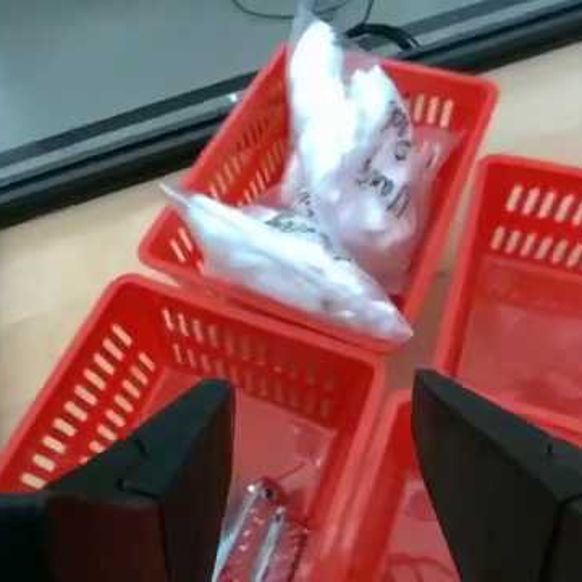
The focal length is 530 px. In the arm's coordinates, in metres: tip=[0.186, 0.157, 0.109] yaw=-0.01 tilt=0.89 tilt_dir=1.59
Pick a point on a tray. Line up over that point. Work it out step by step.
Tray: pixel (285, 372)
Spot straight below the gripper: (310, 495)
Offset right in the image ≈ -0.009 m
Offset up in the image ≈ 0.041 m
Image right, in the arm's axes = (cos(yaw), sin(yaw)) = (cos(-0.01), sin(-0.01)) = (1.000, -0.010)
Image up, in the arm's axes = (-sin(yaw), cos(yaw)) = (0.010, 1.000)
Move = offset right · image right + offset up · image up = -0.009 · (1.000, -0.010) + 0.041 · (0.010, 1.000) = (-0.009, 0.041) m
Target = tip + move = (0.186, 0.157) + (-0.009, 0.041) = (0.177, 0.198) m
Distance to move = √((-0.009)² + 0.041²) = 0.042 m
Lined up already (within 0.02 m)? 0.042 ≥ 0.02, so no
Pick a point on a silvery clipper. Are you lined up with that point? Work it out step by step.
Silvery clipper: pixel (267, 544)
Spot straight below the gripper: (310, 495)
Offset right in the image ≈ -0.018 m
Offset up in the image ≈ -0.018 m
Image right, in the arm's axes = (cos(yaw), sin(yaw)) = (cos(-0.01), sin(-0.01)) = (1.000, -0.010)
Image up, in the arm's axes = (-sin(yaw), cos(yaw)) = (0.010, 1.000)
Move = offset right · image right + offset up · image up = -0.018 · (1.000, -0.010) + (-0.018) · (0.010, 1.000) = (-0.018, -0.018) m
Target = tip + move = (0.186, 0.157) + (-0.018, -0.018) = (0.168, 0.139) m
Distance to move = √((-0.018)² + (-0.018)²) = 0.025 m
Lined up (within 0.02 m)? 0.025 ≥ 0.02, so no
